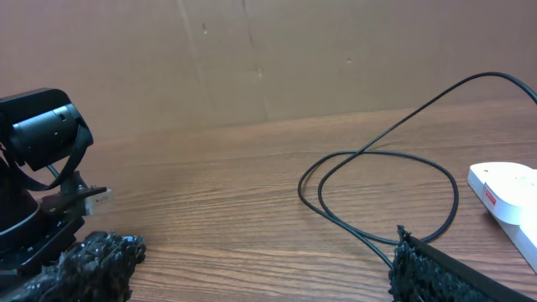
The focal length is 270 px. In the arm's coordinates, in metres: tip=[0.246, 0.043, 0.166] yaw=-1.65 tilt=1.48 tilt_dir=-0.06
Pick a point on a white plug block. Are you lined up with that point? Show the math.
White plug block: pixel (502, 181)
Going straight down, the gripper lands: below the image
Gap right in the image ≈ 0.223 m
Gap up in the image ≈ 0.164 m
Image right, in the arm's axes = (cos(yaw), sin(yaw)) = (cos(-1.65), sin(-1.65)) = (-0.079, -0.997)
Image up, in the arm's axes = (-sin(yaw), cos(yaw)) = (0.997, -0.079)
Move = gap right × image right + gap up × image up = 0.223 × (-0.079, -0.997) + 0.164 × (0.997, -0.079) = (0.146, -0.235) m
Target = tip + move = (0.246, 0.043) + (0.146, -0.235) = (0.392, -0.192) m
Length of the move = √(0.146² + (-0.235)²) = 0.277 m
Lined up (within 0.02 m)? 0.277 ≥ 0.02, so no
